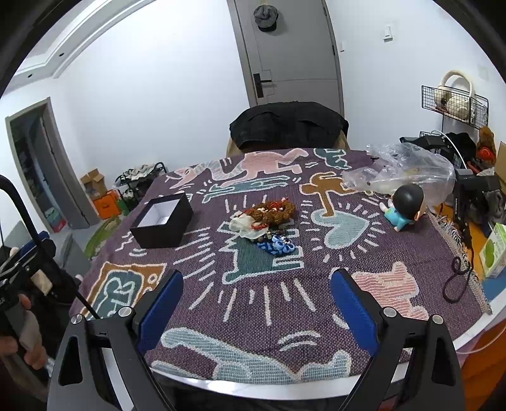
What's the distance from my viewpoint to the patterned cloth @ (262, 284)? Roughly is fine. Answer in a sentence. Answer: I'd estimate 27 cm.
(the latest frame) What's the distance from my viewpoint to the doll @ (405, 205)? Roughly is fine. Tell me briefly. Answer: 26 cm, roughly.
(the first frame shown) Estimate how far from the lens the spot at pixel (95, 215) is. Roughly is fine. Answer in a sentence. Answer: It's roughly 214 cm from the lens.
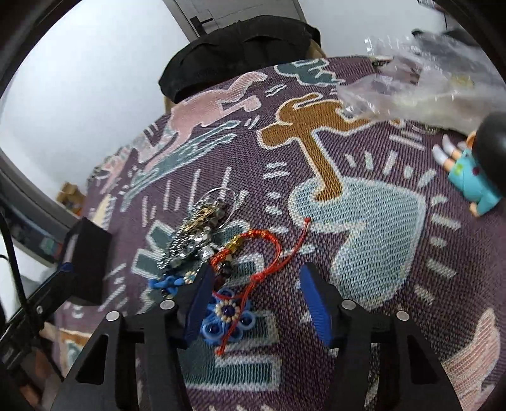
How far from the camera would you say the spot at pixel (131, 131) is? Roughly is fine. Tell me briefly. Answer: Somewhere near 140 cm.
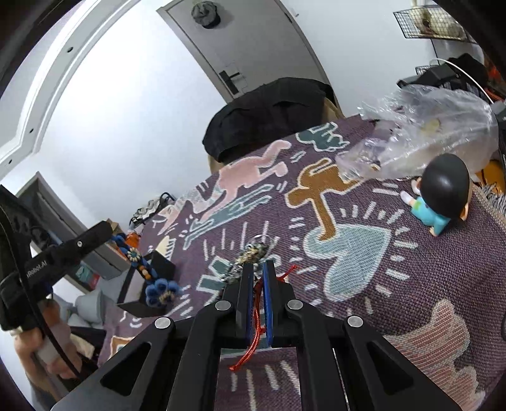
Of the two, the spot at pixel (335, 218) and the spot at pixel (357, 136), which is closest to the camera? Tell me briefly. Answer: The spot at pixel (335, 218), it seems.
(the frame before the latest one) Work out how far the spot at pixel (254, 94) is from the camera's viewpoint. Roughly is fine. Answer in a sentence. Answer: The spot at pixel (254, 94) sits about 30 cm away.
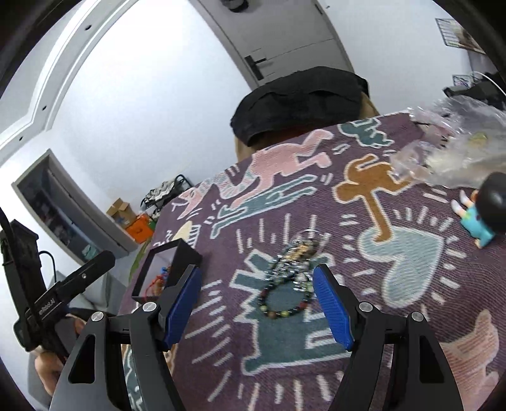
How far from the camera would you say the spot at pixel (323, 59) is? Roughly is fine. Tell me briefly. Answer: Looks like 112 cm.
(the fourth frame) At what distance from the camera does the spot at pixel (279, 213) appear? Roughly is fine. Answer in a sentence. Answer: That's 33 cm.
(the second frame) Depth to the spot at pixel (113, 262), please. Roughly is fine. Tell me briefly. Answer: 21 cm.
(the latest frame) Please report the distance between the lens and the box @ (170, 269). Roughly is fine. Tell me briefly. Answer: 28 cm, roughly.
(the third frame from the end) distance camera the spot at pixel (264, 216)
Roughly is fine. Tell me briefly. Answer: Estimated at 16 cm.
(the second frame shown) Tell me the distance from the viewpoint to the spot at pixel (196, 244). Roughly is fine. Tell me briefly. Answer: Looks like 15 cm.
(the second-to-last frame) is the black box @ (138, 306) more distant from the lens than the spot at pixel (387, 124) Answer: Yes
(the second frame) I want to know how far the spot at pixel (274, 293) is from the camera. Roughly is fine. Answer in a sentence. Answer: Its depth is about 13 cm.
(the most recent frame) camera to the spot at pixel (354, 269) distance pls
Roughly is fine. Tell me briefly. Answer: Somewhere near 20 cm.
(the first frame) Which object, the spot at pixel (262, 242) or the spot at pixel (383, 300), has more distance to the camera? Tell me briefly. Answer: Probably the spot at pixel (262, 242).
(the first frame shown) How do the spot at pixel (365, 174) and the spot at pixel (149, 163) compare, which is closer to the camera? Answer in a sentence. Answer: Pretty sure it's the spot at pixel (365, 174).
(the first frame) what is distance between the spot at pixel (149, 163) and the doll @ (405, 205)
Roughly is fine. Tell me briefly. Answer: Straight line: 227 cm.
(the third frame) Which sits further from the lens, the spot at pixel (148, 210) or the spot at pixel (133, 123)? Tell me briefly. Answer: The spot at pixel (148, 210), I'd say.
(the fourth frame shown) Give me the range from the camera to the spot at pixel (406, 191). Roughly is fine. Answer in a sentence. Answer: The spot at pixel (406, 191) sits about 22 cm away.
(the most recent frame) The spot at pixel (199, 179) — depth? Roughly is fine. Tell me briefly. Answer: Somewhere near 197 cm.
